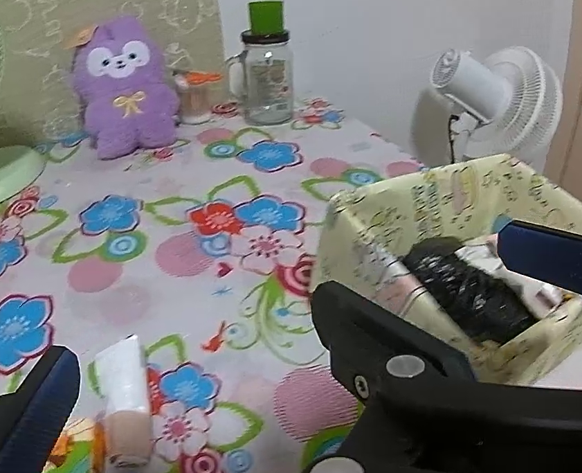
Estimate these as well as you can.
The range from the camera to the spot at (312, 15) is 70.7 cm.
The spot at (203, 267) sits 37.1 cm from the camera.
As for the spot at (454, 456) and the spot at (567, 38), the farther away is the spot at (567, 38).
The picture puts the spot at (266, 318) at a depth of 32.4 cm.
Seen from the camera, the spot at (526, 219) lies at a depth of 33.1 cm.
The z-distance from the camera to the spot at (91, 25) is 55.5 cm.
